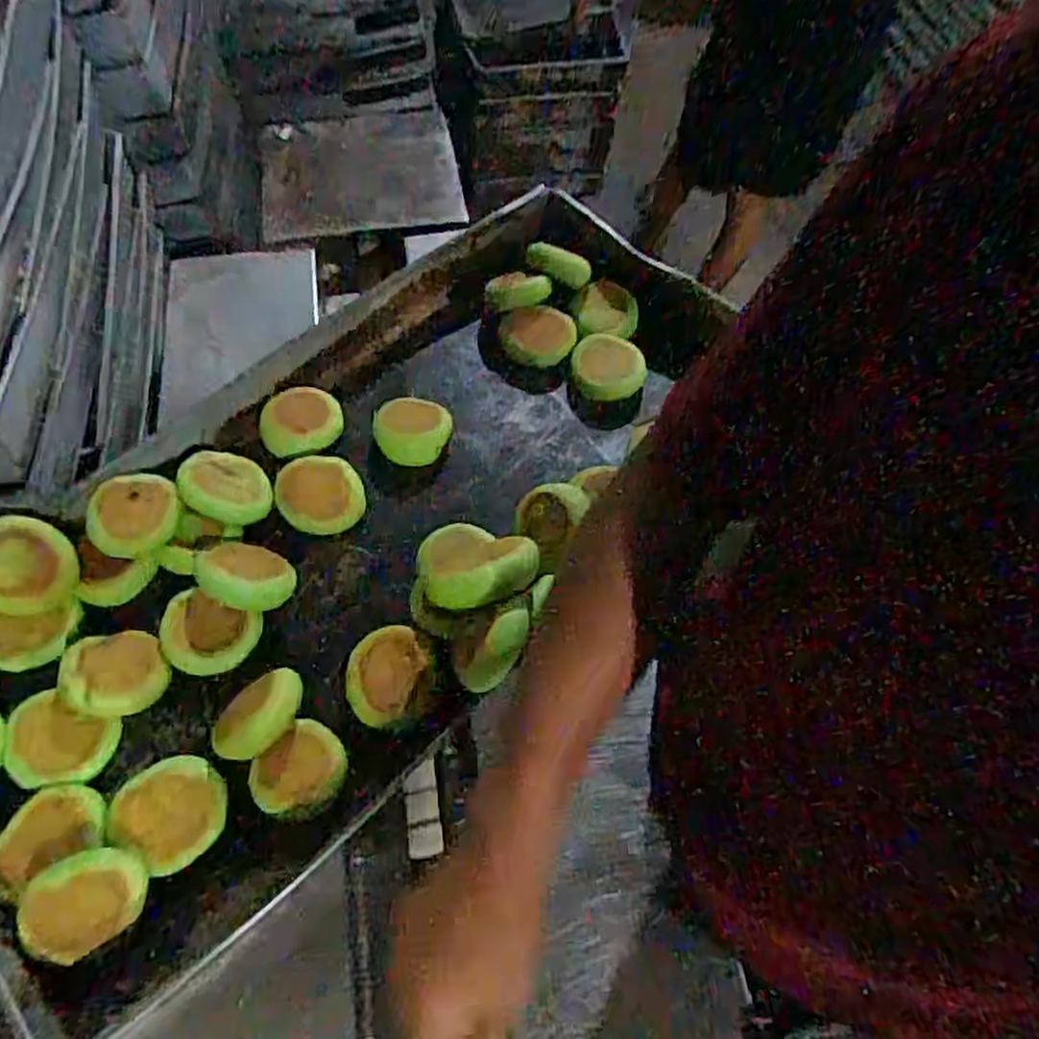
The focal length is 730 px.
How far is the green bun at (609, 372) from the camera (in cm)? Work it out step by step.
Endpoints: (570, 368), (647, 368)
Physical size ≈ 8.3 cm
Size in pixels = 647 - 570 = 77 px
Depth = focal length · physical size / size in pixels = 730 · 8.3 / 77 = 78.7 cm
